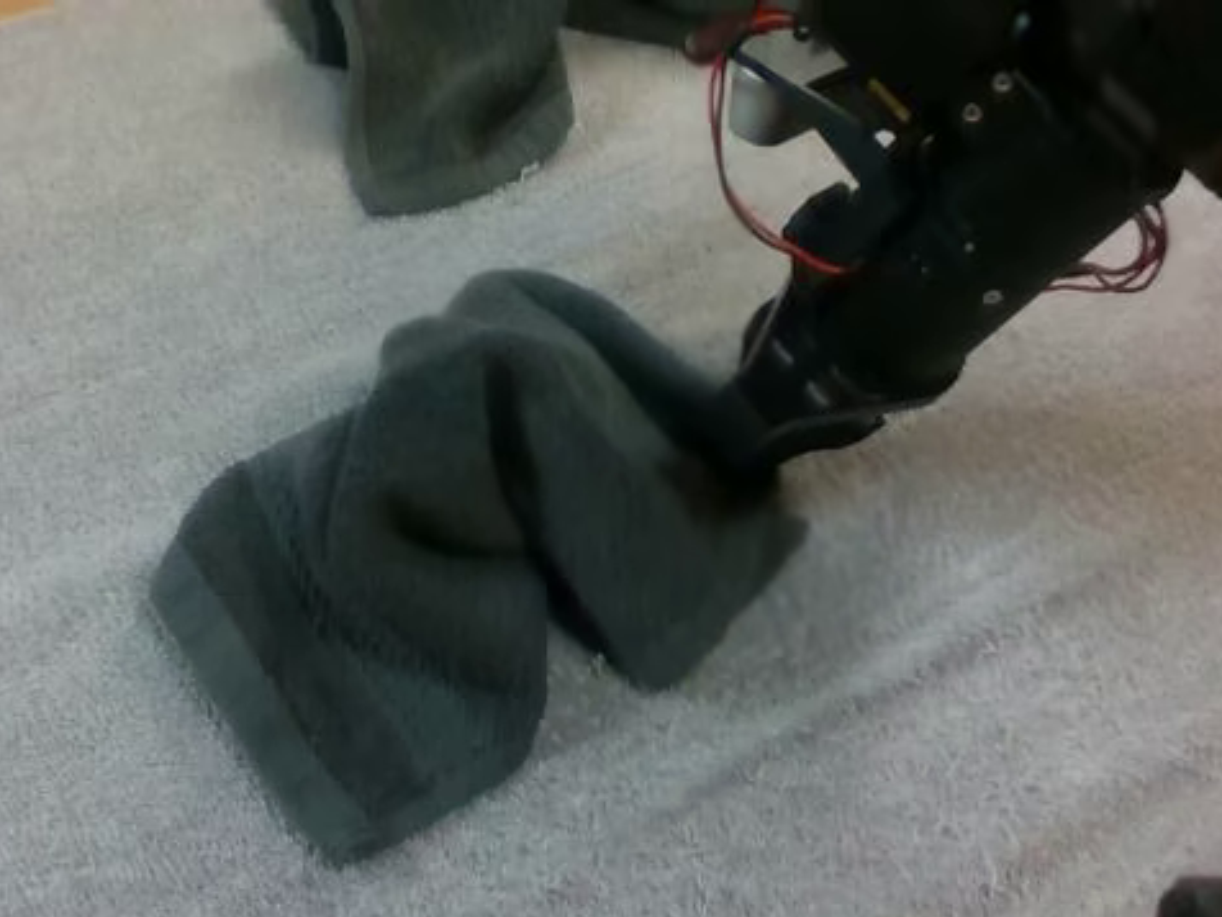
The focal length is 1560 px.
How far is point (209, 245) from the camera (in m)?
0.564
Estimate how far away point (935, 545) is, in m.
0.546
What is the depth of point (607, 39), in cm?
66.7
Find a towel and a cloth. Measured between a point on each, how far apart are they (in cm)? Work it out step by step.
Towel: at (458, 88), depth ≈ 61.4 cm
Cloth: at (355, 589), depth ≈ 45.3 cm
Difference across the image ≈ 20.2 cm
Depth difference = 61.4 − 45.3 = 16.1 cm
Total distance = √(difference across the image² + depth difference²) = √(20.2² + 16.1²) = 25.8 cm
